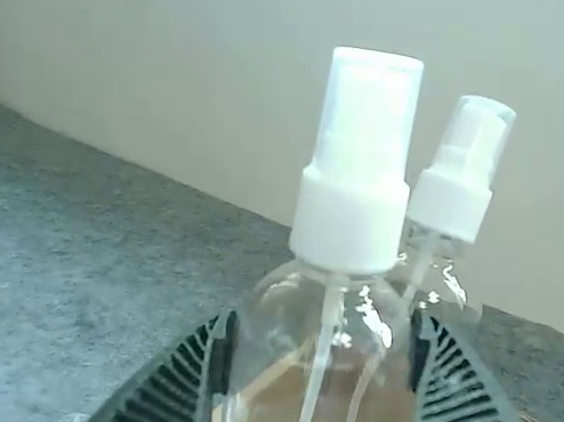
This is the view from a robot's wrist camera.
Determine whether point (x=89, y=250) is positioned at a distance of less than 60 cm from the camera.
yes
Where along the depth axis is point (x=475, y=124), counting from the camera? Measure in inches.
Close to 5.8 in.
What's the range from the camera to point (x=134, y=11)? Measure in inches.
It's roughly 17.7 in from the lens.
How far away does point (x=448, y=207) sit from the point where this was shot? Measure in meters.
Somewhere near 0.144 m.
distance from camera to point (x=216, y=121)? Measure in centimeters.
Roughly 42.9 cm.
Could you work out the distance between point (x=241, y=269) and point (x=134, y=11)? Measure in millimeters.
Just about 257 mm.
